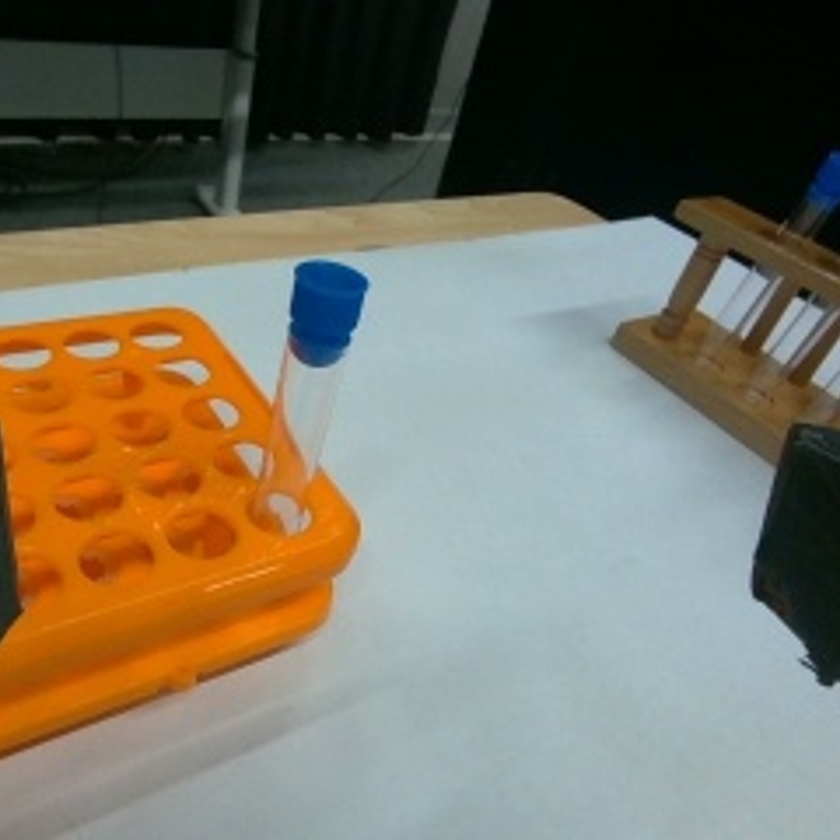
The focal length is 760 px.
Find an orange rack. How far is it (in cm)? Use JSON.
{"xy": [169, 589], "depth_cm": 17.8}
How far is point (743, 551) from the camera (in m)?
0.30
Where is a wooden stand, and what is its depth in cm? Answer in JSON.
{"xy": [659, 341], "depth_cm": 39.8}
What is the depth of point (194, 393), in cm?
23.8
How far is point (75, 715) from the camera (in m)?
0.18
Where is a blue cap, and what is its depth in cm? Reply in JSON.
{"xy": [330, 288], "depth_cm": 16.2}
